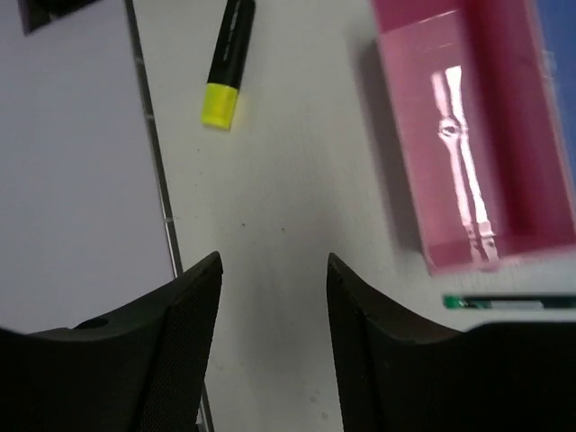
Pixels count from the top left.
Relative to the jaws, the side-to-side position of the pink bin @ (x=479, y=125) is 0.136 meters to the right.
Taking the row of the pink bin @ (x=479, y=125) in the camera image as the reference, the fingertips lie below it.
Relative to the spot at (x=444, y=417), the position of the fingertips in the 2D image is higher.
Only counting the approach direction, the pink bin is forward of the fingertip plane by 0.121 meters.
